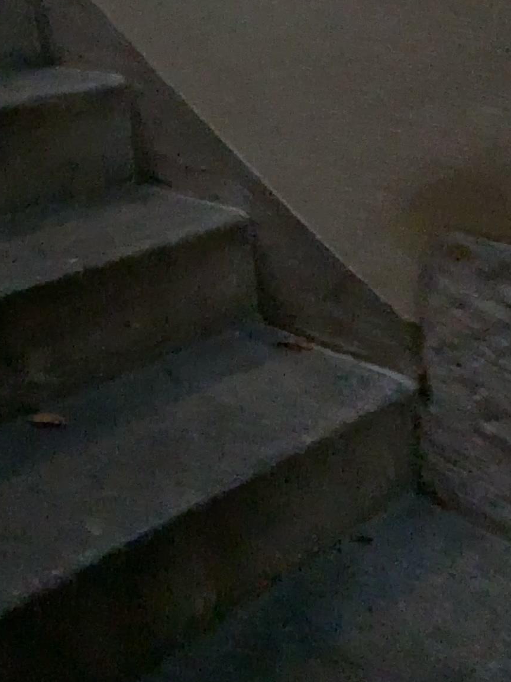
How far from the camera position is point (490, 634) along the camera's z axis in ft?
3.65

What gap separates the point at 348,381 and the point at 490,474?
219 mm

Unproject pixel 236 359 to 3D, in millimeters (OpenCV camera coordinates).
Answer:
(-28, 26, 1391)

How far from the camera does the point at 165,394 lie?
4.28ft

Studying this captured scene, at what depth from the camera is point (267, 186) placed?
4.58 ft

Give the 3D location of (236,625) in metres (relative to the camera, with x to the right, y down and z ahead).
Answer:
(-0.02, 0.33, 1.14)

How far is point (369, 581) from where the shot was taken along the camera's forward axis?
120cm

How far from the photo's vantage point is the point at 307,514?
122 cm

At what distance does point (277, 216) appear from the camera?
140 cm

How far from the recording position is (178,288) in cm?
140

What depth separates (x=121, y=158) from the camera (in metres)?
1.62

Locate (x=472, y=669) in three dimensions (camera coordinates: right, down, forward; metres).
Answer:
(0.23, 0.35, 1.07)

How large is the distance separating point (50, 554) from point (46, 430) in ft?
0.89

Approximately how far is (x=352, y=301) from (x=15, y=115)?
63 cm

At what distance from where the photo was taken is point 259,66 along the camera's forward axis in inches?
52.4

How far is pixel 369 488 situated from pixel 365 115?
50cm

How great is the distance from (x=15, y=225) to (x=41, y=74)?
32 cm
